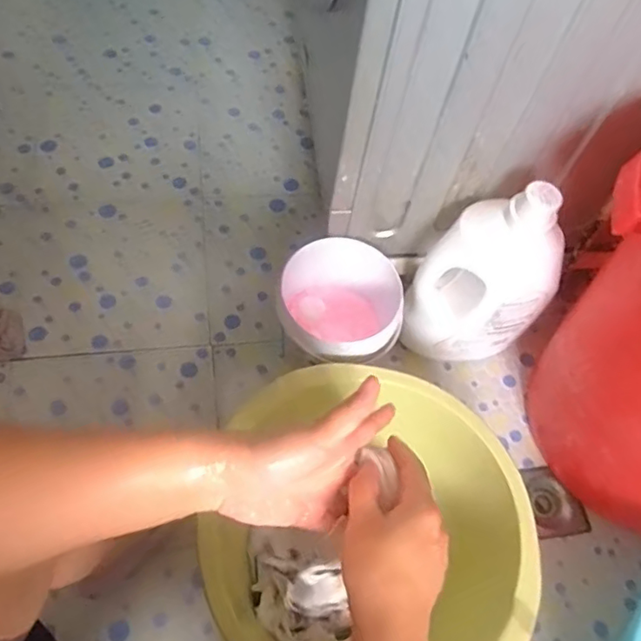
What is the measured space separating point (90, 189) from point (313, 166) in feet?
1.36

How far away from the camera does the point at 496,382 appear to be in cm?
95.4

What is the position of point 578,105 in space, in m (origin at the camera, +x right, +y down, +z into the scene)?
(0.298, -0.248, 0.677)

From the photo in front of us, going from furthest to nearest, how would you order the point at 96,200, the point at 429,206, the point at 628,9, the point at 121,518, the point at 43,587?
the point at 96,200, the point at 429,206, the point at 628,9, the point at 43,587, the point at 121,518

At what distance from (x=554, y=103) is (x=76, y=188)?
808mm

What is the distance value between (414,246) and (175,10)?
0.91m

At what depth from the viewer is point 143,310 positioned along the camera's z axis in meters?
0.94

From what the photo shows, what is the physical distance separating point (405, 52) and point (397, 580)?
0.50m

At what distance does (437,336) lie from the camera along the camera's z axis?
0.89 meters

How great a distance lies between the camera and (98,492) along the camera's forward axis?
12.86 inches

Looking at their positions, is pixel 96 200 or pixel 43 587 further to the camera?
pixel 96 200

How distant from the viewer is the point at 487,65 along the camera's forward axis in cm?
61.9

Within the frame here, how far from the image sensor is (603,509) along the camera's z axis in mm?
817

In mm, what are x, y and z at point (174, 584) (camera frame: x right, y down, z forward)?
(-195, 351, 759)

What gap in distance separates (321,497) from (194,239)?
2.351 ft

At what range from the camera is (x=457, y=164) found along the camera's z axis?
2.441 feet

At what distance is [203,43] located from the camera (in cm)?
127.6

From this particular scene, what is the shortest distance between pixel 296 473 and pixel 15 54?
4.303ft

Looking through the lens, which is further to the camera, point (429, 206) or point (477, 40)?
point (429, 206)

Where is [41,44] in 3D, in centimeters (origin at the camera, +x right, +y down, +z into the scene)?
(-60.1, -59.3, 125.6)

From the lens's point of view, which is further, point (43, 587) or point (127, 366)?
point (127, 366)

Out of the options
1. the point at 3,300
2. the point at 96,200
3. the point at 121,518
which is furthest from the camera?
the point at 96,200

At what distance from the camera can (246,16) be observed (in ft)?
4.33
